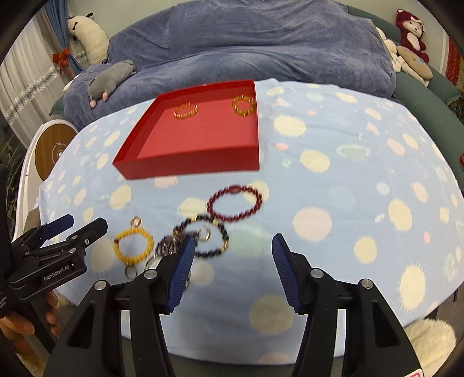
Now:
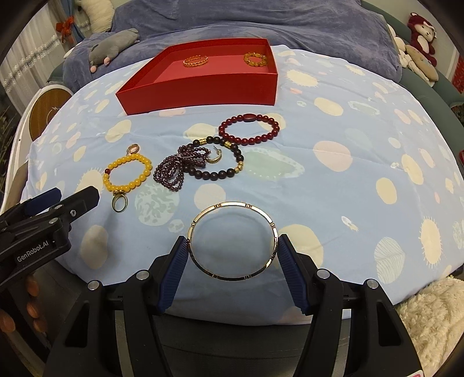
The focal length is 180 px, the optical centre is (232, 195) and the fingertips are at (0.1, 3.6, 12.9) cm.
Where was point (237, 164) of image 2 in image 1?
[223, 243]
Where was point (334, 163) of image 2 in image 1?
[313, 233]
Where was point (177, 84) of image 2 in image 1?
[166, 159]
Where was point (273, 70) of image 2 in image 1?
[255, 139]
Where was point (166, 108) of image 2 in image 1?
[160, 176]
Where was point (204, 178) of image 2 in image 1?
[197, 256]
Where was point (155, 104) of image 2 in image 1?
[149, 172]
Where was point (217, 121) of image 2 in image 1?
[206, 196]
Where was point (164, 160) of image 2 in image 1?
[163, 239]
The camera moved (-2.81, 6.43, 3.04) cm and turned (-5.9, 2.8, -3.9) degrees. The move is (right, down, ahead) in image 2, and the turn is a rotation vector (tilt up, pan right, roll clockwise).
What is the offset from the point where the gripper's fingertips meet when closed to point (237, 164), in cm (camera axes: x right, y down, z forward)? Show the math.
Match in image 1: (223, 243)
Lens distortion: small
Corrected for the turn = (223, 243) rotated by (5.9, -2.8, 3.9) degrees = (212, 223)
Parallax in y = 223 - 164 = 59 px
Pixels from centre = 223 - 195 = 28 px
Depth = (focal length × move down - pixels from centre × move ahead) / parallax = (180 × 6.43 - 28 × 3.04) / 59 = (1157.4 - 85.12) / 59 = 1072.28 / 59 = 18.2 cm
Right of the camera = (x - centre x) × depth / focal length = (237 - 232) × 18.2 / 180 = 0.5 cm
Down from the camera = (y - centre y) × depth / focal length = (164 - 195) × 18.2 / 180 = -3.1 cm
From the fingertips = (right, down, depth) - fingertips = (0.5, -3.1, 18.2) - (0.1, 3.6, 12.9) = (0.4, -6.7, 5.3) cm
Would closing now pinch that exact spot? no
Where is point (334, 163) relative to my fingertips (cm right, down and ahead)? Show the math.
Match in image 1: (313, 233)
Lens distortion: too large to triangulate
Depth by eye ≈ 17.0 cm
Right of the camera ≈ 10.9 cm
Down from the camera ≈ -3.4 cm
From the fingertips = (right, down, depth) - fingertips = (10.9, -3.4, 17.0) - (0.1, 3.6, 12.9) = (10.8, -7.0, 4.1) cm
Would closing now pinch that exact spot? no
